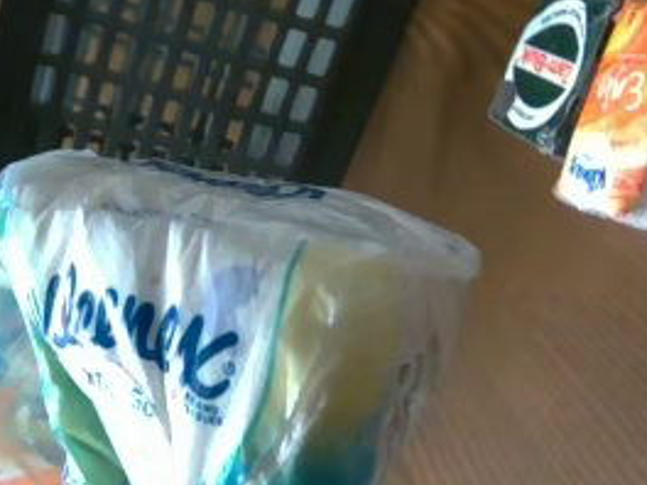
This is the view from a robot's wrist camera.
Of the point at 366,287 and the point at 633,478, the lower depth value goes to the point at 366,287.
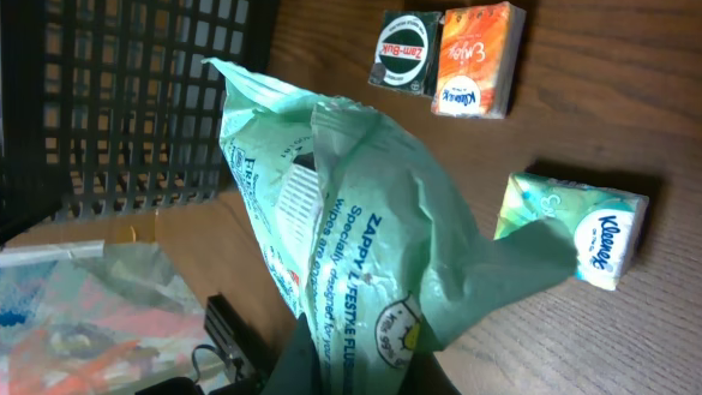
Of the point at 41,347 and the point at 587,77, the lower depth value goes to the point at 587,77.
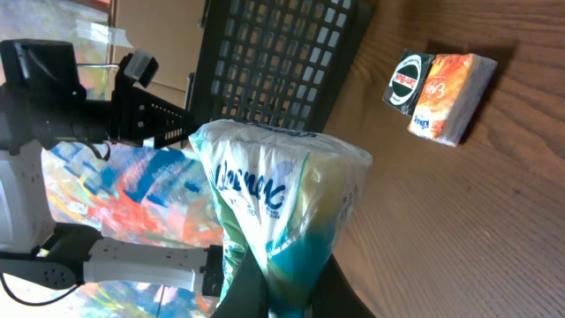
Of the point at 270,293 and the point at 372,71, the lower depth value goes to the point at 270,293.
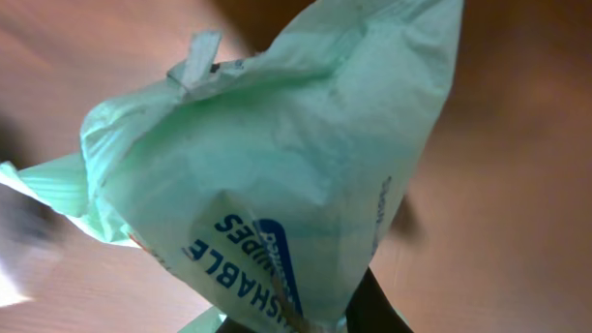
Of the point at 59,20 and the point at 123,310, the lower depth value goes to the point at 59,20.
